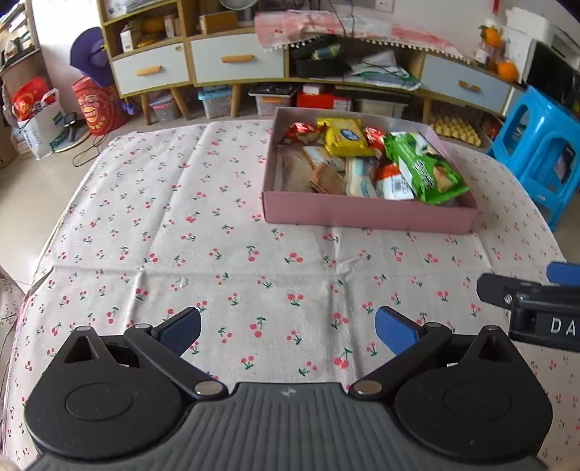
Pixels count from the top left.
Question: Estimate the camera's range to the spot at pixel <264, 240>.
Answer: 27.9 centimeters

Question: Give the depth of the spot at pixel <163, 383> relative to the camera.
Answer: 5.7 centimeters

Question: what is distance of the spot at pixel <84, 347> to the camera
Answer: 7.0 centimeters

